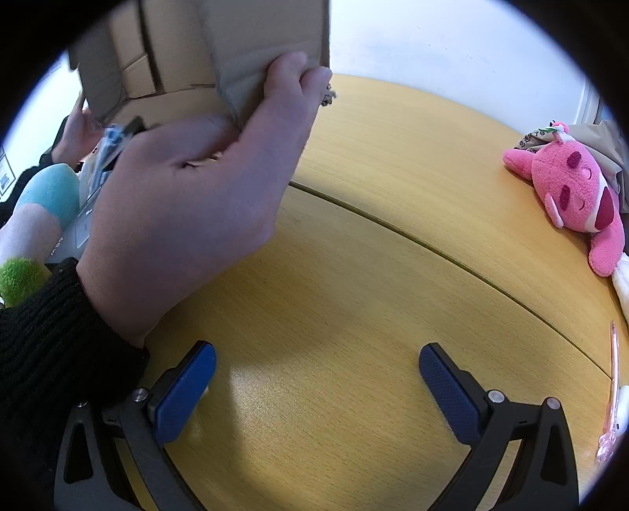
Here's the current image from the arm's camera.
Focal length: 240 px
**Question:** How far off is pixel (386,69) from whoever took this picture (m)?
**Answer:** 0.585m.

